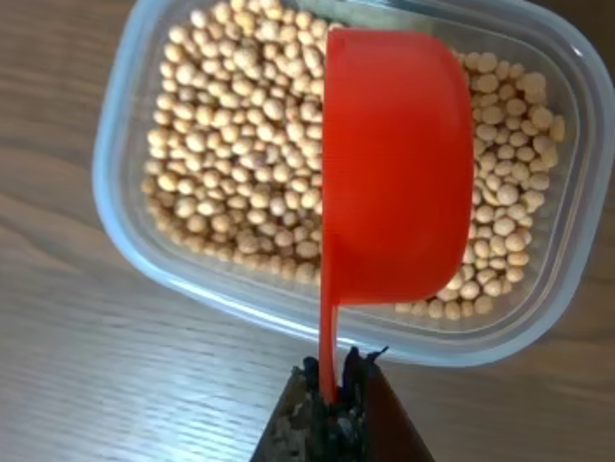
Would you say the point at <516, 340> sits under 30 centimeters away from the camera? yes
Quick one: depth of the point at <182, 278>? 18.9 centimeters
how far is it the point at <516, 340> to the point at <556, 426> 9.5 centimeters
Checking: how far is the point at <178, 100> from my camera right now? 19.8 centimeters
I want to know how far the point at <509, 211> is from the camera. 19.0 centimeters
